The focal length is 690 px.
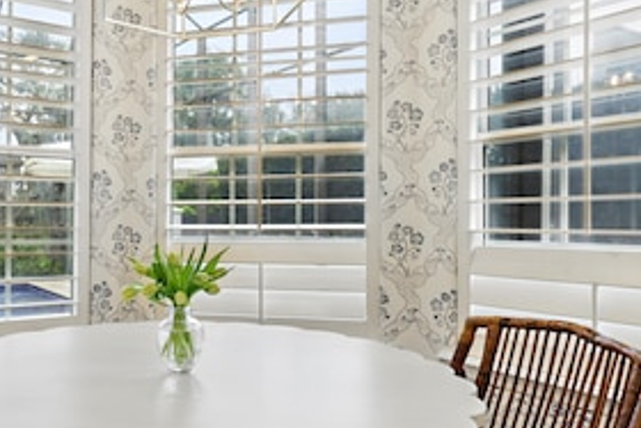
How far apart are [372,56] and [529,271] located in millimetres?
1073

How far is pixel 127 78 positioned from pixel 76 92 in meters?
0.25

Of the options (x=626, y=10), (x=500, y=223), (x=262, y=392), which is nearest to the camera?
(x=262, y=392)

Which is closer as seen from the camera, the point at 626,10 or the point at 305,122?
the point at 626,10

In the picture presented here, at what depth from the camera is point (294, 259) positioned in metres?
3.00

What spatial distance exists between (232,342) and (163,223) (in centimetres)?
127

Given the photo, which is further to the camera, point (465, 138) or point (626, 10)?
point (465, 138)

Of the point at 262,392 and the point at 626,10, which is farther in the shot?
the point at 626,10

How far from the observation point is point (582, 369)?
1630 mm

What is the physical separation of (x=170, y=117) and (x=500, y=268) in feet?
5.05

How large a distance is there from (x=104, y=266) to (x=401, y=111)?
4.76 ft

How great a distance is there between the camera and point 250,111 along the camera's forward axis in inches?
120

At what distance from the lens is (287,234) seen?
305cm

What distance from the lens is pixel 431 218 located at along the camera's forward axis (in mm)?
2850

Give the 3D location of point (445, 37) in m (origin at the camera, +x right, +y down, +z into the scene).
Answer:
(0.46, -0.68, 2.82)

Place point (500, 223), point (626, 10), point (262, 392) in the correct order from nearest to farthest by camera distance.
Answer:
point (262, 392) → point (626, 10) → point (500, 223)

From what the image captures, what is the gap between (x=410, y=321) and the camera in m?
2.88

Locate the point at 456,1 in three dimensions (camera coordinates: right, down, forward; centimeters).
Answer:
(49, -81, 279)

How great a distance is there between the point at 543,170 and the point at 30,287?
2.04m

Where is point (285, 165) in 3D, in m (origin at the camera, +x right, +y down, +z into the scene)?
(-0.17, -0.21, 3.05)

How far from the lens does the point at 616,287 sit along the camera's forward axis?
233 cm

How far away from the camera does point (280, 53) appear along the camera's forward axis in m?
3.00

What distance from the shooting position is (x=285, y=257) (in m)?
3.01
